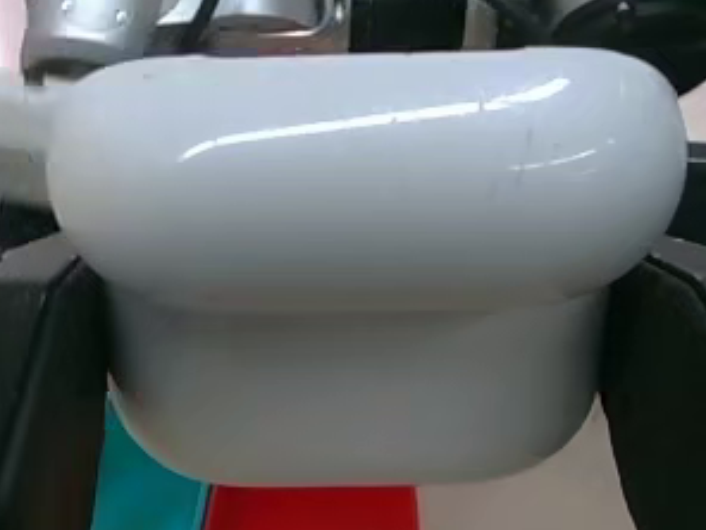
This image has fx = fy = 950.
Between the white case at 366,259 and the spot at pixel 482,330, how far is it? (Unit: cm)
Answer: 1.7 cm
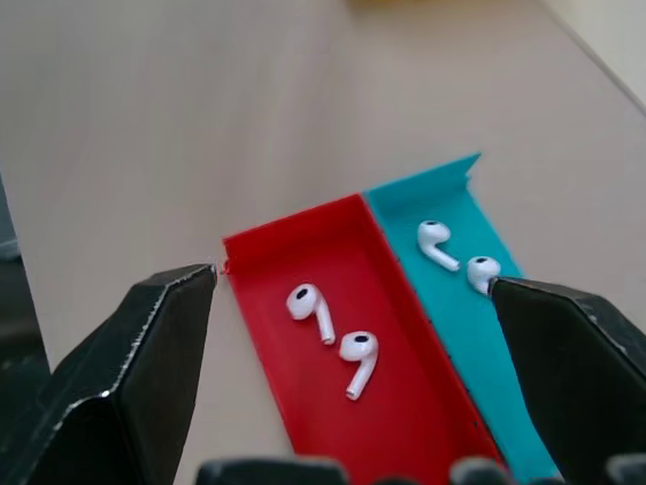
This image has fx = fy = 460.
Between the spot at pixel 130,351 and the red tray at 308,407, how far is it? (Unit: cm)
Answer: 15.8 cm
